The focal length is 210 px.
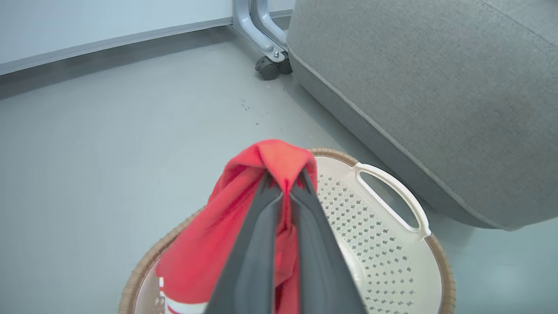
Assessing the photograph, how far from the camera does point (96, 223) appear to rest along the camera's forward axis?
317mm

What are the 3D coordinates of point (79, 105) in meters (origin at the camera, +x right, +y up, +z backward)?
(-0.412, 0.093, -0.422)

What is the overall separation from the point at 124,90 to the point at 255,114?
29.7 cm

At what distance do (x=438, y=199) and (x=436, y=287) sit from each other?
0.192 metres

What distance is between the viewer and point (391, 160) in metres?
0.408

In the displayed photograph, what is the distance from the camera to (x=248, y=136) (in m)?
0.461

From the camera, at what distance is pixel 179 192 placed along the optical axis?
1.209 ft

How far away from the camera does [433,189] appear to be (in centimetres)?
36.3

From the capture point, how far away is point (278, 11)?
2.166 feet

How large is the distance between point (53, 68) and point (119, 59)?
0.142 meters

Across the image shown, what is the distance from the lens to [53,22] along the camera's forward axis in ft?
1.161

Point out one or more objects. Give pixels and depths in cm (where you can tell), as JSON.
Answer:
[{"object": "cream perforated plastic basket", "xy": [383, 244], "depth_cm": 29.3}, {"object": "large grey fabric seat", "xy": [436, 87], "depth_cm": 28.4}, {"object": "soft red white-trimmed garment", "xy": [205, 244]}]

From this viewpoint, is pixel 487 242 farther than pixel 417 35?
Yes

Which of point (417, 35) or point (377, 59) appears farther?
point (377, 59)

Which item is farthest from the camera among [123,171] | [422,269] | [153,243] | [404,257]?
[123,171]

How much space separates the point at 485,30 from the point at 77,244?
0.612 metres

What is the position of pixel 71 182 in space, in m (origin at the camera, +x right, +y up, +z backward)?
(-0.349, -0.054, -0.341)

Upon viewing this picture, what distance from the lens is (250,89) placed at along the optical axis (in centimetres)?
54.2
